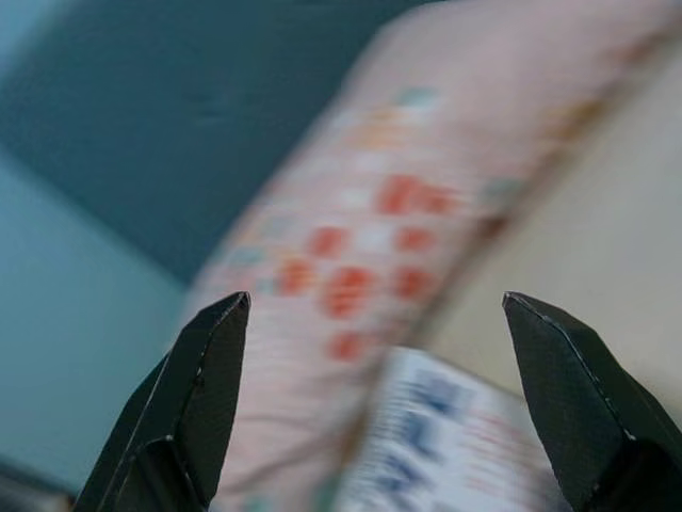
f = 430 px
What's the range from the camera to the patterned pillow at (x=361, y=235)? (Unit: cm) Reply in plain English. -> It's roughly 32.1 cm from the lens.
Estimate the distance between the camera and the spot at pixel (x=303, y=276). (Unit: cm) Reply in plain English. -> It's about 32.6 cm away.
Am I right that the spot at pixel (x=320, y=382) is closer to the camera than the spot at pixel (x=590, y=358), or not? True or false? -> false
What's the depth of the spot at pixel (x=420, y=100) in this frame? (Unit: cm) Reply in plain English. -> The depth is 32.6 cm.
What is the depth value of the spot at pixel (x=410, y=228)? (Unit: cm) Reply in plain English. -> Approximately 33.0 cm.
